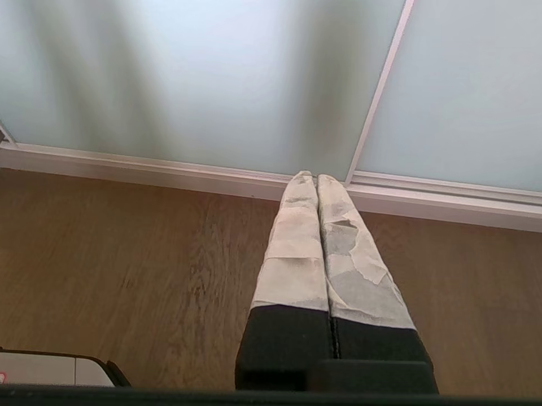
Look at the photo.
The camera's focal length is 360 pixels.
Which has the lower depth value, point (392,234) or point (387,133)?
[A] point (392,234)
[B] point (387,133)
B
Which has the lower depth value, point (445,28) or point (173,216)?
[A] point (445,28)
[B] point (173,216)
A
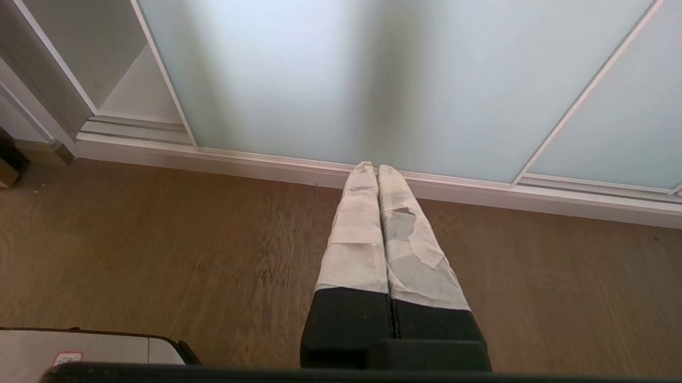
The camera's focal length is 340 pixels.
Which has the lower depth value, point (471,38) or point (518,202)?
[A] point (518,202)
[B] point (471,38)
B
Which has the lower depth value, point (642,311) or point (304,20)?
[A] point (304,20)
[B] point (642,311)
A
